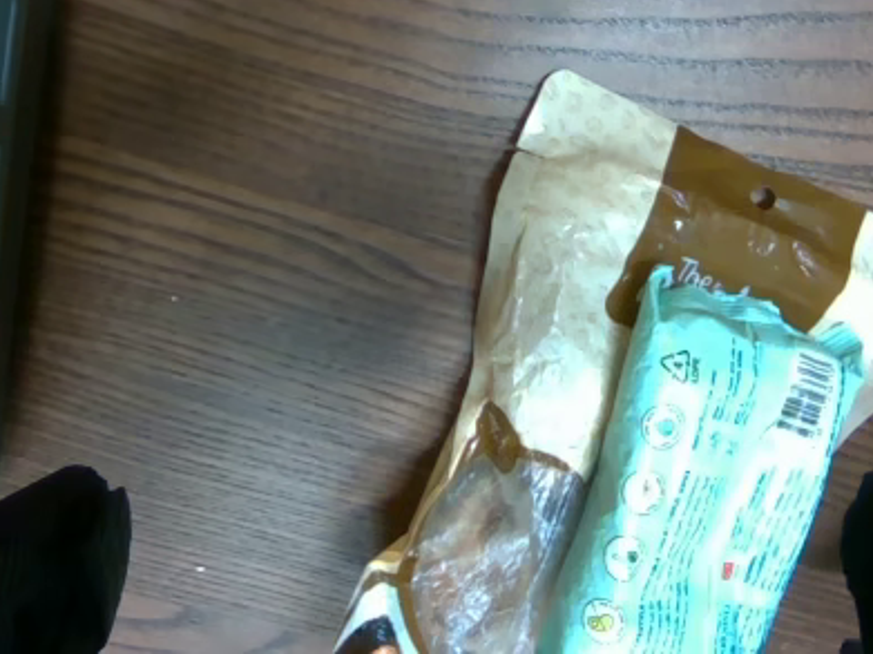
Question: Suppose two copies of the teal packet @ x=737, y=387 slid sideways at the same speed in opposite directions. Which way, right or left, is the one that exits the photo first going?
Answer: Right

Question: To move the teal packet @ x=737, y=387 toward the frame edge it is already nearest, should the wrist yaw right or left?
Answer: Left

